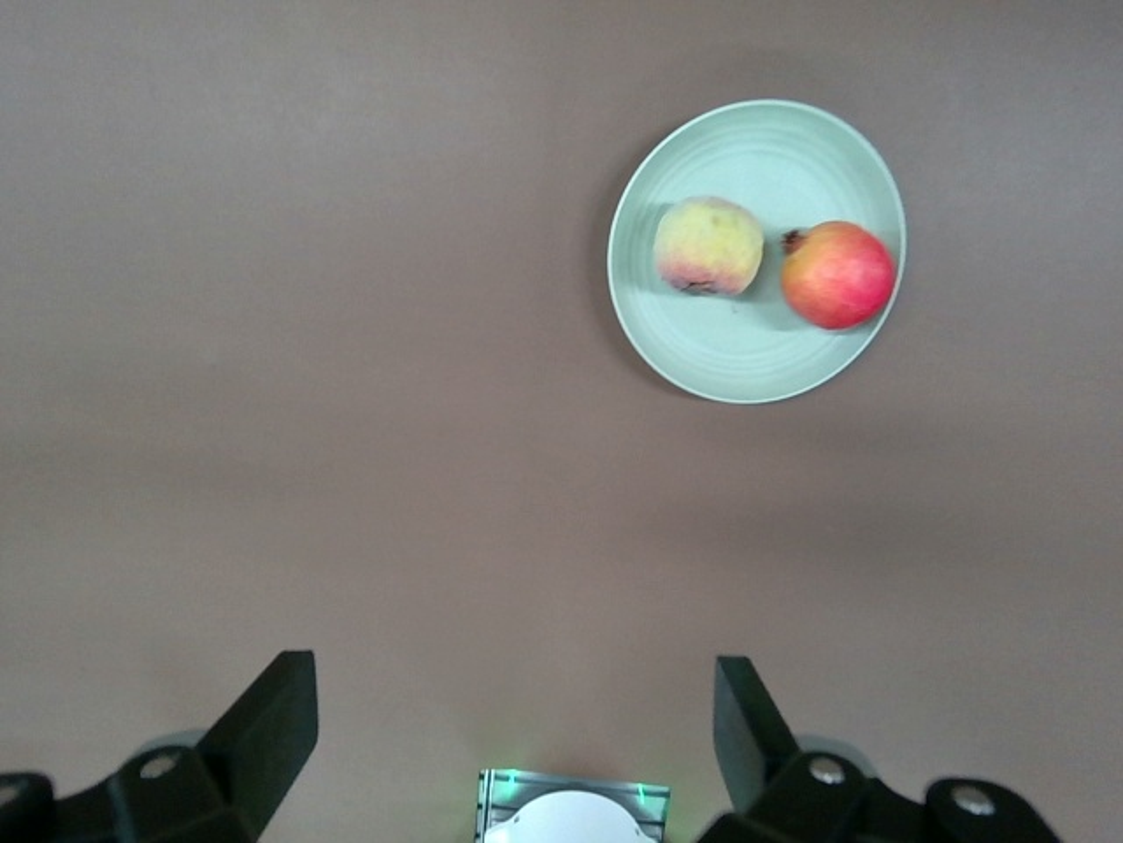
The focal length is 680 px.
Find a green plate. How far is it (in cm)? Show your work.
Location: (781, 158)
Edge pixels: (756, 100), (756, 403)
Span in pixels = 403 - 100 = 303 px
Real span: about 22.6 cm
Distance = focal length * real span / span in pixels = 680 * 22.6 / 303 = 50.7 cm
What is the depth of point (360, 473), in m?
0.601
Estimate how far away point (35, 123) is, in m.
0.533
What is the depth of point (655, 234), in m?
0.532
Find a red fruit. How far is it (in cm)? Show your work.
Location: (836, 273)
Edge pixels: (781, 275), (895, 275)
Span in pixels = 895 - 781 = 114 px
Real span: about 7.8 cm
Distance = focal length * real span / span in pixels = 680 * 7.8 / 114 = 46.5 cm
